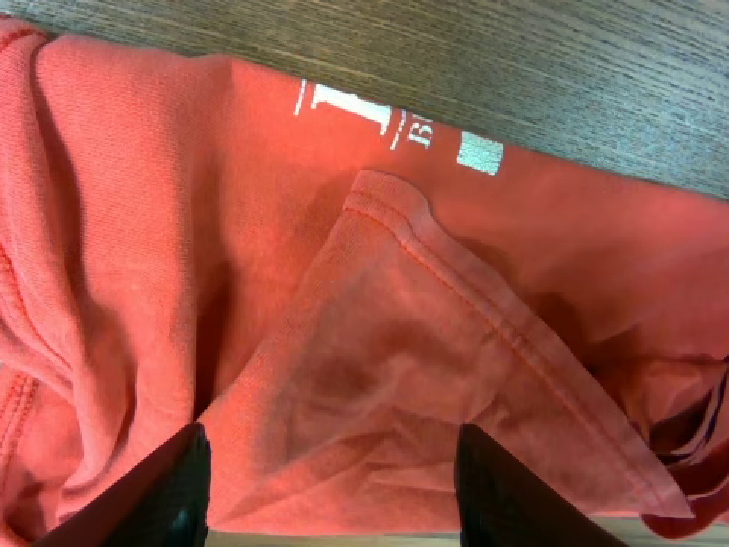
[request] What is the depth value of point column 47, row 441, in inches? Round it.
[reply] 6 in
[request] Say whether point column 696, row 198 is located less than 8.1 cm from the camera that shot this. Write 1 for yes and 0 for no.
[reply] 0
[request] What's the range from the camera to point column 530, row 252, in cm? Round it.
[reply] 18 cm
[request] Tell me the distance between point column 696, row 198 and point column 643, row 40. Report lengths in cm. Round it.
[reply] 6 cm
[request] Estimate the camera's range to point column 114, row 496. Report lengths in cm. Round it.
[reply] 6 cm
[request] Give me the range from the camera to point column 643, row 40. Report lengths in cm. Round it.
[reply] 16 cm
